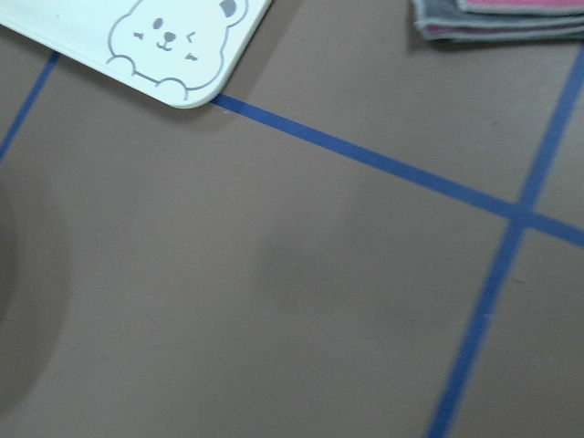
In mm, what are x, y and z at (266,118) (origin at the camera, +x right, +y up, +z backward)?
(-19, 73, -309)

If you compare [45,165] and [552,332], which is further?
[45,165]

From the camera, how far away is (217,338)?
28.2cm

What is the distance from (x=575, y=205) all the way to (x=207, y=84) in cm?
26.1

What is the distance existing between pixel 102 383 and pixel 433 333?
228mm

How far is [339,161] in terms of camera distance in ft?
0.94

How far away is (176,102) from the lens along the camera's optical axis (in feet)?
1.06

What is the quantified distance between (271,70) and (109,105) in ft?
0.46

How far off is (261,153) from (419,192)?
0.371 ft

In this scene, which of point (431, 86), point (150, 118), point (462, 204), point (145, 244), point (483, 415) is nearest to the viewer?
point (483, 415)

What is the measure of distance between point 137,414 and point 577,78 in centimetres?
35.7

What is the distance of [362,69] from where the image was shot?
0.30 meters

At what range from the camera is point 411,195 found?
26.9 cm

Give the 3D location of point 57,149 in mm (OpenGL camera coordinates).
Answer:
(-199, 58, -356)

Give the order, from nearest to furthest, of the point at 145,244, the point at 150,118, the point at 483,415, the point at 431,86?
1. the point at 483,415
2. the point at 431,86
3. the point at 145,244
4. the point at 150,118

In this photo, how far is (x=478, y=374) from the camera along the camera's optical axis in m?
0.24

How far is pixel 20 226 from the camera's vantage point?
1.140ft

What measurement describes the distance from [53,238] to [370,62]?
28.0cm

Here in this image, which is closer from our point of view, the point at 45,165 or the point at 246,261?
the point at 246,261

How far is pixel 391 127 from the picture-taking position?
28.3cm

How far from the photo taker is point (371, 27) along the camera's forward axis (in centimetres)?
30.4

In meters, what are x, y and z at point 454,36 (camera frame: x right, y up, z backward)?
(0.108, 0.120, -0.279)

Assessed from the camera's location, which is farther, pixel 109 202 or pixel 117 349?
pixel 109 202
